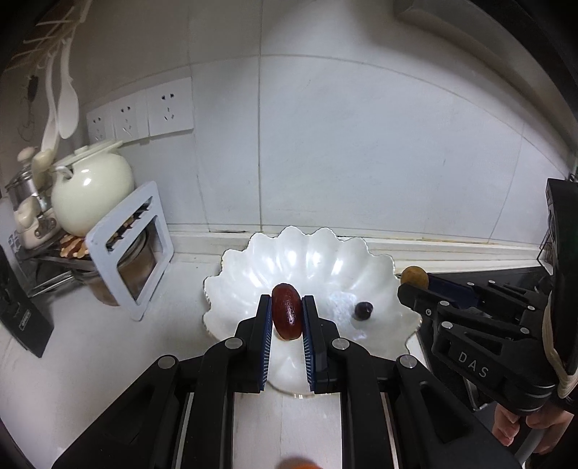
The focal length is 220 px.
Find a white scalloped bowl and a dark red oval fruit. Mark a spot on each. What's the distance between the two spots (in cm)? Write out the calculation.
White scalloped bowl: pixel (253, 260), depth ≈ 34.7 cm
Dark red oval fruit: pixel (286, 315), depth ≈ 11.3 cm
Offset in the image plane ≈ 5.3 cm
Depth offset = 34.7 − 11.3 = 23.4 cm
Total distance = √(offset in the image plane² + depth offset²) = √(5.3² + 23.4²) = 24.0 cm
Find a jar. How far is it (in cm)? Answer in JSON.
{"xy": [134, 252], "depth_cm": 29.4}
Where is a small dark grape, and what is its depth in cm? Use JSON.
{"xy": [362, 310], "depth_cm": 29.8}
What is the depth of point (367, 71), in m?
0.24
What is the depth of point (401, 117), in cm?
28.0
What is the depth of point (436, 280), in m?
0.15
